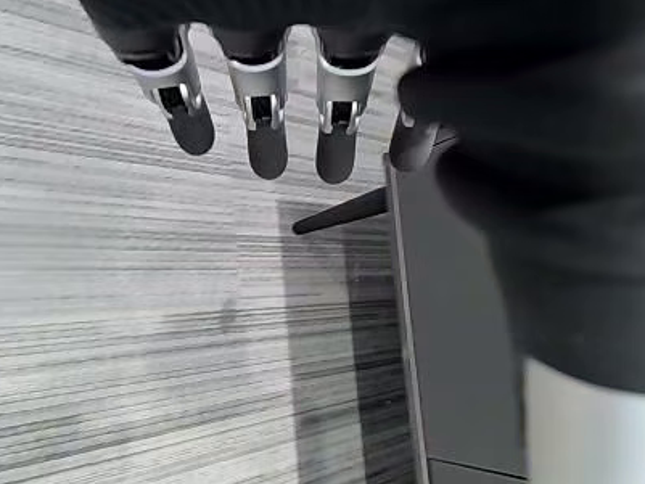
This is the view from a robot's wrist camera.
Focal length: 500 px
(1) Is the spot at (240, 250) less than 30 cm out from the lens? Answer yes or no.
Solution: no
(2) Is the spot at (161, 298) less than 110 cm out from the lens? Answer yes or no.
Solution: yes
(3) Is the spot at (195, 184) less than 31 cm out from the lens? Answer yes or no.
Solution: no
